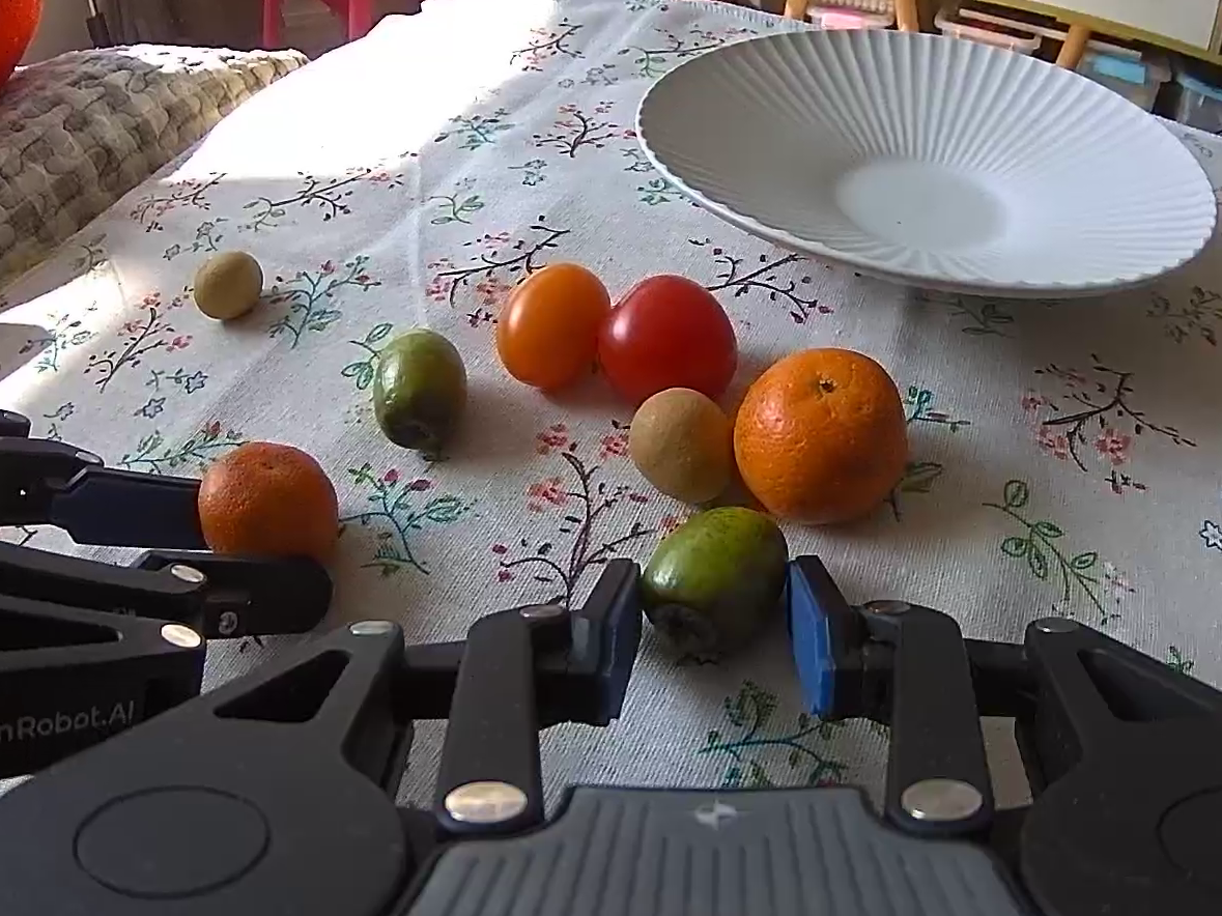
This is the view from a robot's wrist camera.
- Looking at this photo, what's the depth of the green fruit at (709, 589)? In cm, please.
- 14.4 centimetres
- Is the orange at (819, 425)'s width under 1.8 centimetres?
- no
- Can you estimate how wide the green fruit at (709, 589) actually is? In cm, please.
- 3.2 centimetres
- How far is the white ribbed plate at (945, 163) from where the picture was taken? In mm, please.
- 306 millimetres
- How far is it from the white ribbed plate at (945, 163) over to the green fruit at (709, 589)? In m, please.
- 0.233 metres
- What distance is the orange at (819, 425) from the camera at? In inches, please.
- 6.7 inches
